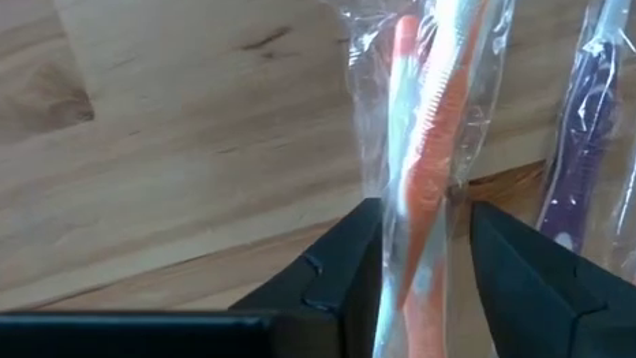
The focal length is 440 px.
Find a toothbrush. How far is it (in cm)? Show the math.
Position in the image: (588, 108)
Edge pixels: (575, 63), (617, 73)
Span in pixels = sqrt((617 - 575)**2 + (73 - 63)**2) = 43 px
True span ~ 1.1 cm
Distance = focal length * true span / span in pixels = 440 * 1.1 / 43 = 11.3 cm
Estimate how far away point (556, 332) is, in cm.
6.2
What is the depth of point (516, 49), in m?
0.11
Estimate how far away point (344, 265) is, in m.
0.07
